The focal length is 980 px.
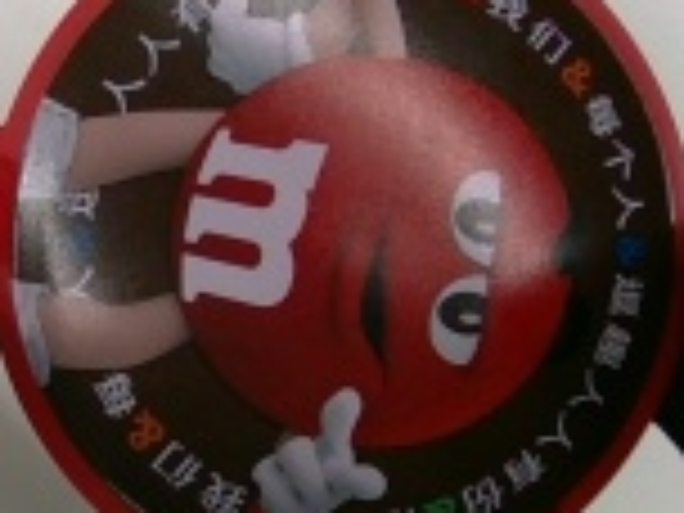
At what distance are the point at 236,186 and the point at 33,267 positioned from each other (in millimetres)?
17

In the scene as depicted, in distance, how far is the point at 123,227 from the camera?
7.5 cm

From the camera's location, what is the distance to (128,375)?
0.076 meters

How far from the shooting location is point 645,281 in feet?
0.277

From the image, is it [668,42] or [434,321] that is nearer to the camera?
[434,321]

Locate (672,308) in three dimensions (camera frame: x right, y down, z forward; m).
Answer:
(0.027, 0.004, 0.085)

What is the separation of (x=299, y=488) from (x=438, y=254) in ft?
0.071

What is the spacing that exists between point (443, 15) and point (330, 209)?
18 mm

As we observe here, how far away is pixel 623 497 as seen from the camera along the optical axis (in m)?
0.179

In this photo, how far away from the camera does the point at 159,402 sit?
0.253 ft

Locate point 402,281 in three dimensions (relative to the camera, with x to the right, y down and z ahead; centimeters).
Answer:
(0.5, 0.2, 7.8)

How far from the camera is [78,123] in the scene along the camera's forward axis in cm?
7.3

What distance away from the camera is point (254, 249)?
7.6cm

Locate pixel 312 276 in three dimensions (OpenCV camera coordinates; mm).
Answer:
(-3, 1, 77)

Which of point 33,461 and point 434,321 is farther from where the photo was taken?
point 33,461

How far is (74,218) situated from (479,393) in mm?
35

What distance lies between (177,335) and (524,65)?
3.5 centimetres

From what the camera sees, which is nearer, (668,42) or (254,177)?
(254,177)

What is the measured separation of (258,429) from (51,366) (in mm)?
17

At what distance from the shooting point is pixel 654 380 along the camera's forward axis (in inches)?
3.37

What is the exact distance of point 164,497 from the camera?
0.078 m
